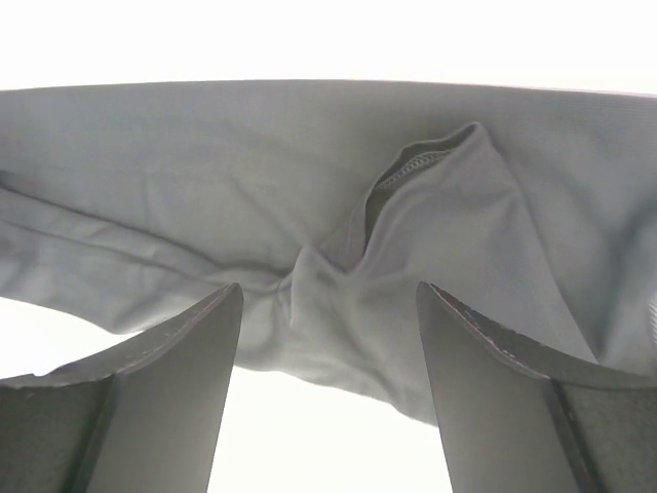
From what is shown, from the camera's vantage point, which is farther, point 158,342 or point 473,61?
point 473,61

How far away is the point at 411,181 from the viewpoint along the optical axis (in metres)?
0.22

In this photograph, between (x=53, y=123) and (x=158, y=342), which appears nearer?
(x=158, y=342)

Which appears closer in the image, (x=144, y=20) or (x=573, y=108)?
(x=573, y=108)

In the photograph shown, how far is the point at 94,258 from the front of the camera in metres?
0.32

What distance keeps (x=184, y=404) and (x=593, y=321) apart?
21.2 cm

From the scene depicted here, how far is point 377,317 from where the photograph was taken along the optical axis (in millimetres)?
236

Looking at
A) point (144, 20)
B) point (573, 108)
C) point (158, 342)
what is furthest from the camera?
point (144, 20)

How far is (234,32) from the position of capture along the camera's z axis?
10.11 inches

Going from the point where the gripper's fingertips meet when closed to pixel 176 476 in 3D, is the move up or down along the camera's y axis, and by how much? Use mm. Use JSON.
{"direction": "down", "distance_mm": 36}

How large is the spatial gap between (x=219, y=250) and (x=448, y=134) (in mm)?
173

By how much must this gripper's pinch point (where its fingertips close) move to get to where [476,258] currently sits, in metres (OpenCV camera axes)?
(0.079, -0.008, 0.070)

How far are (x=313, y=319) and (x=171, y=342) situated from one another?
0.16 m

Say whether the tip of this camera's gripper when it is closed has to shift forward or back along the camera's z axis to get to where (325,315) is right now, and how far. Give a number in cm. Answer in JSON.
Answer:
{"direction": "forward", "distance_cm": 9.5}

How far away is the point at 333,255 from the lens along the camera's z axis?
249 millimetres

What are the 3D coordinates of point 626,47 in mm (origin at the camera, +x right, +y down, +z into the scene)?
(140, -94, 193)

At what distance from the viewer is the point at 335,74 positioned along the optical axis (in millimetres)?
238

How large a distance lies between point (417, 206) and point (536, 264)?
7.1 centimetres

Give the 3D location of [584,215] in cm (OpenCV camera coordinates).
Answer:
(13.0, -1.4, 20.8)

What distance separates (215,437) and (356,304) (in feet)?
0.44

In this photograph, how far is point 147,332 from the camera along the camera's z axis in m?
0.10

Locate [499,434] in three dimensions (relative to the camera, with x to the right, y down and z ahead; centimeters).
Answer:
(3.2, 3.9, 7.8)

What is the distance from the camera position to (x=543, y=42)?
0.20m

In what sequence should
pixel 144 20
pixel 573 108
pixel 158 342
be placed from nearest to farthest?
pixel 158 342
pixel 573 108
pixel 144 20

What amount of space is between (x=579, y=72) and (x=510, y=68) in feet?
0.11

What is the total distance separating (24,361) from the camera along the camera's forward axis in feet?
1.35

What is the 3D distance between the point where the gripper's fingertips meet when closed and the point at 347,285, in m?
0.09
